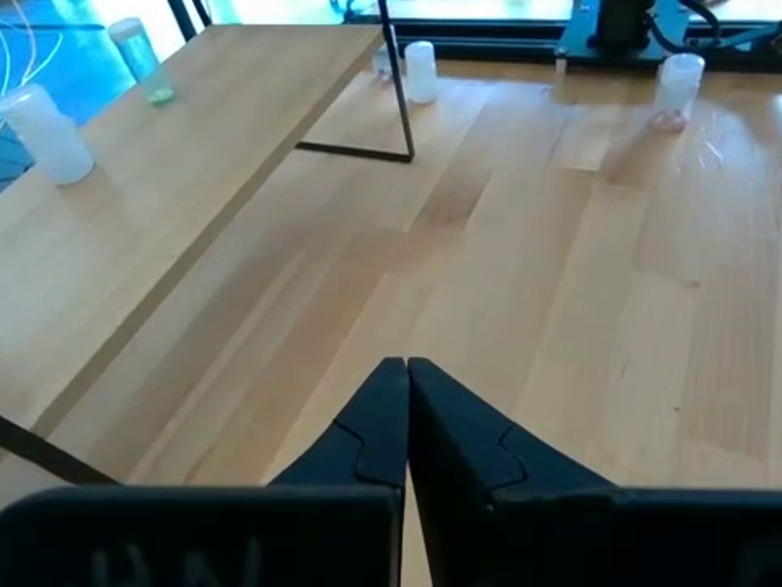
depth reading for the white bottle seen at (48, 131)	35.4 centimeters.
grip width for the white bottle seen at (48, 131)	3.6 centimeters.
